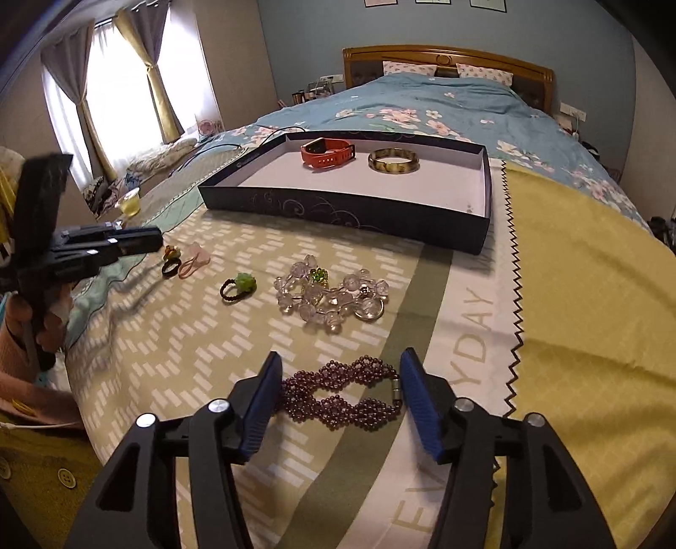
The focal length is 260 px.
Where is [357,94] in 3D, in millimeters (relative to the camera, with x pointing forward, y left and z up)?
(1269, -113, 1235)

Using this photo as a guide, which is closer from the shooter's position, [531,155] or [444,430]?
[444,430]

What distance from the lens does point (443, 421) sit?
0.230 ft

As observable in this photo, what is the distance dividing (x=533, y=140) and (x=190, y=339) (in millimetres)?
1142

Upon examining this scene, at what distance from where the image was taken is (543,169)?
0.460m

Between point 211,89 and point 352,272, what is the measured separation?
2657mm

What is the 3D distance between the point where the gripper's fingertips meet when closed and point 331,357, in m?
0.007

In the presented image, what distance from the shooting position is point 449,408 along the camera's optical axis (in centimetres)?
7.5

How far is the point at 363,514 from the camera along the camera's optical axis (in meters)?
0.077

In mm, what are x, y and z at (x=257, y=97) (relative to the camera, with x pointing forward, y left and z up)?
(2078, 873, 2067)

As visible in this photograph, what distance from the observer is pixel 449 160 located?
0.900 ft

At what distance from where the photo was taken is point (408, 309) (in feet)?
0.481

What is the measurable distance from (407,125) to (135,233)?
0.668 meters

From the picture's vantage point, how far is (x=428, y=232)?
6.88 inches

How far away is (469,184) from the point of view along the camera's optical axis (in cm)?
23.7

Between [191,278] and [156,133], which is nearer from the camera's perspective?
[191,278]

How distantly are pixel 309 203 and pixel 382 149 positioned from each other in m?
0.164

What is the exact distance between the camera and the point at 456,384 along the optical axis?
0.112 meters

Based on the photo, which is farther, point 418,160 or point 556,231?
point 418,160

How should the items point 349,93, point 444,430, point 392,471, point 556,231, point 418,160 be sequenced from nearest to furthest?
point 444,430, point 392,471, point 556,231, point 418,160, point 349,93

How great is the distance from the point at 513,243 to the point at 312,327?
0.167 metres

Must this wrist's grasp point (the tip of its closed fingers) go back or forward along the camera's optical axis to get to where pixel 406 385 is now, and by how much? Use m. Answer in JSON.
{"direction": "back", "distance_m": 0.021}

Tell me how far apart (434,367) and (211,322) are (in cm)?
14.1

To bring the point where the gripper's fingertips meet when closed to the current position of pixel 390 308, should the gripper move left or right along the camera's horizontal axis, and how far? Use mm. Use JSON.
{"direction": "right", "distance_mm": 28}

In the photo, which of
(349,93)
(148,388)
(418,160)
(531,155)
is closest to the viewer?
(148,388)

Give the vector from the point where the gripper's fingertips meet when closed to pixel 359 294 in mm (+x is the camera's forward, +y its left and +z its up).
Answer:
(30, -11, 35)

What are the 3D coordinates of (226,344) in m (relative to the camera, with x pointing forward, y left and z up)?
(0.146, 0.069, -0.032)
